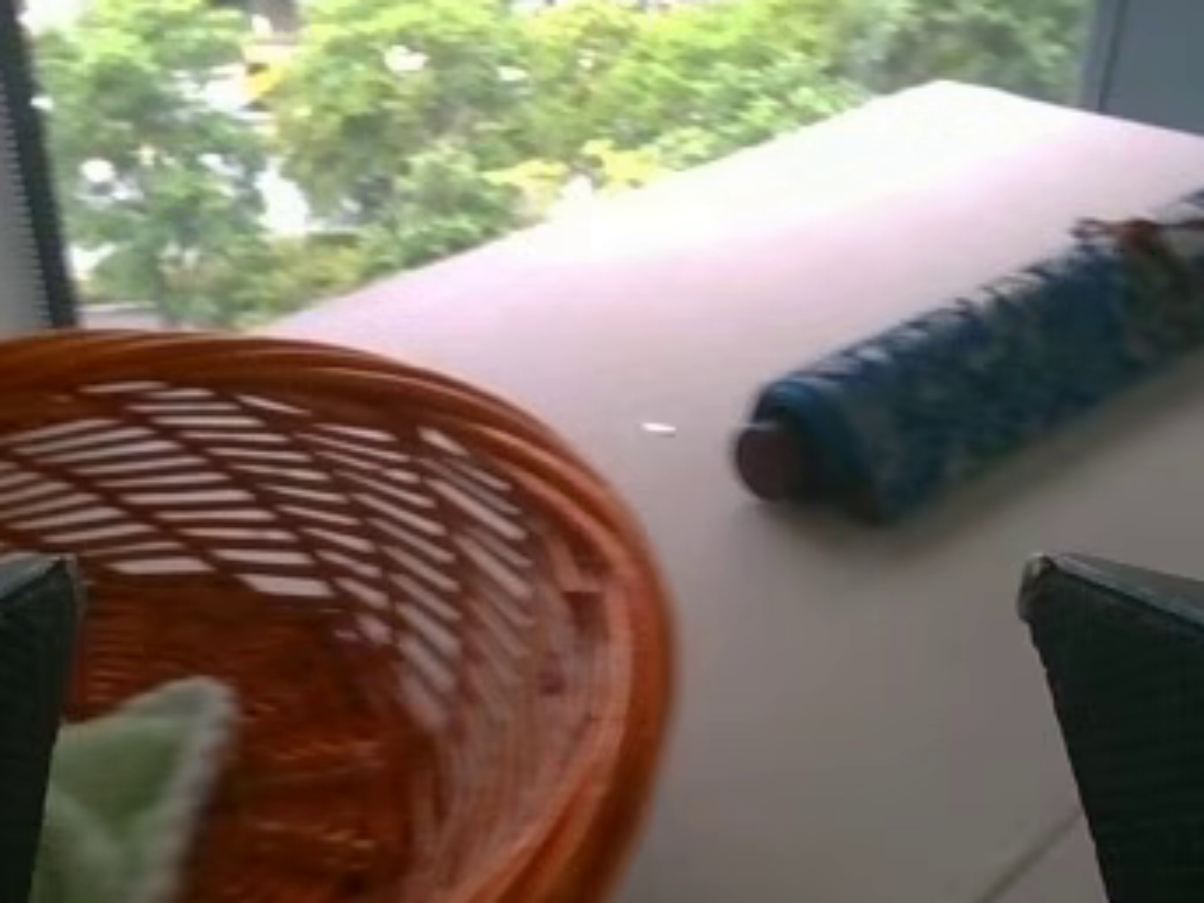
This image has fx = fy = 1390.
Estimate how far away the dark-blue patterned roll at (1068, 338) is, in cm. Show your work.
Real span ≈ 6.1 cm
Edge pixels: (1031, 264), (1102, 404)
Span in pixels = √((1102 − 1031)² + (404 − 264)²) = 157 px
Depth = focal length × real span ÷ span in pixels = 1390 × 6.1 ÷ 157 = 54.0 cm
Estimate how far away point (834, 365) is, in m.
0.480
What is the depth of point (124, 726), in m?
0.297
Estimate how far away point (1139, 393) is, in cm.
54.6
